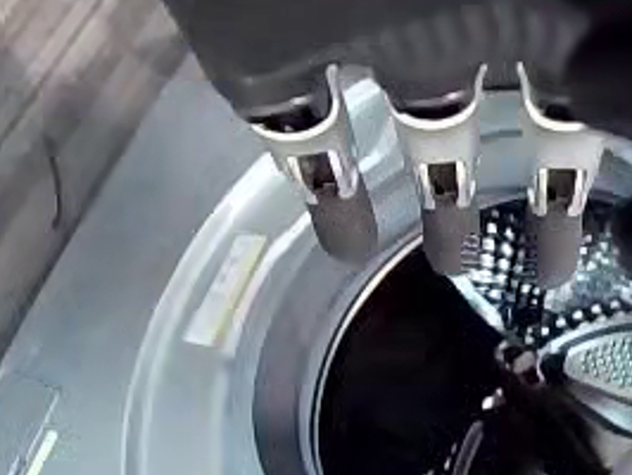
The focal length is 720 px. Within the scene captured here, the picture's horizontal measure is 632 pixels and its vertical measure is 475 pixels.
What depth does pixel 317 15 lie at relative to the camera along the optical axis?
0.290ft

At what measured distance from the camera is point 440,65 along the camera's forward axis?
3.49 inches

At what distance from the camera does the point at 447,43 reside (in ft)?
0.28

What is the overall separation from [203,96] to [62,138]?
0.14 meters

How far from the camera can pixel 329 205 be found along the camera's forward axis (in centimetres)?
14.3

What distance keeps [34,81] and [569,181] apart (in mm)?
631

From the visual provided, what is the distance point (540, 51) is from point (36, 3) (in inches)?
27.56

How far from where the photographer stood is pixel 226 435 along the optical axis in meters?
0.46

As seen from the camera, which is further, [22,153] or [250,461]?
[22,153]

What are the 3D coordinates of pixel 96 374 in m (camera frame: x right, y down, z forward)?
(-0.156, 0.102, 0.561)

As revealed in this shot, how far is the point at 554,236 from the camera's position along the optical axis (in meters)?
0.18

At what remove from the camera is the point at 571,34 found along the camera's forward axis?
0.08m

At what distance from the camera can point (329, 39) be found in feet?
0.29

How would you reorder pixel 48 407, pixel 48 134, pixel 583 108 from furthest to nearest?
pixel 48 134
pixel 48 407
pixel 583 108

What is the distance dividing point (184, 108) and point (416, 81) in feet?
2.00

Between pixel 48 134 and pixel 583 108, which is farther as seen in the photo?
pixel 48 134

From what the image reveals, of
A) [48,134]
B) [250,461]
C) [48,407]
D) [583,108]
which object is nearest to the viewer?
[583,108]

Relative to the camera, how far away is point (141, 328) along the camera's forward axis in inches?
21.96

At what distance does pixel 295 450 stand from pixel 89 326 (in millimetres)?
217

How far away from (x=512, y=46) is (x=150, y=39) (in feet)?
2.43

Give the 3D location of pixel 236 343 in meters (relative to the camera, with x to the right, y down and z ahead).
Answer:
(-0.052, 0.071, 0.496)

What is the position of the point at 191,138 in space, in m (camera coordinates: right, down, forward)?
(-0.097, -0.077, 0.651)

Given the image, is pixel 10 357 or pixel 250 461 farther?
pixel 10 357
